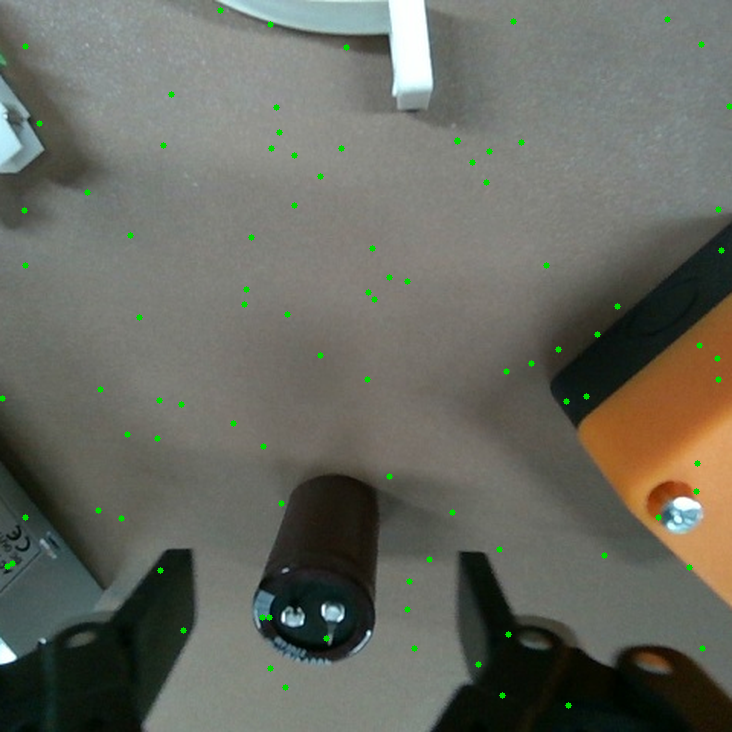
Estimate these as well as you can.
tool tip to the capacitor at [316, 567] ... 3.2 centimeters.
